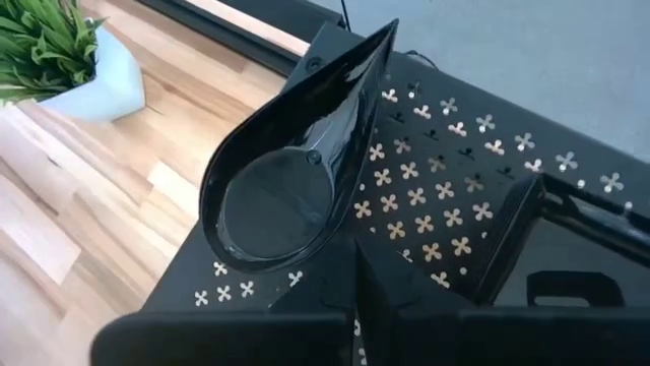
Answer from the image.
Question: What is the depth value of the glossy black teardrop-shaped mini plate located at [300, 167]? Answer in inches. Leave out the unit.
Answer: 4.6

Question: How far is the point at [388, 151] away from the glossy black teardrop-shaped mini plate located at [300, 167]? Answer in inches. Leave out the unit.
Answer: 1.6

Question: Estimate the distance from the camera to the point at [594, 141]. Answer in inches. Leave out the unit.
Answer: 4.7

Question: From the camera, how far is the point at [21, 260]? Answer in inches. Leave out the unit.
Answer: 13.5

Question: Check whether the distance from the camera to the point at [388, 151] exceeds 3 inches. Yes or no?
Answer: yes

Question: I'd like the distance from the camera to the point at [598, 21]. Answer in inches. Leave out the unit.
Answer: 39.8

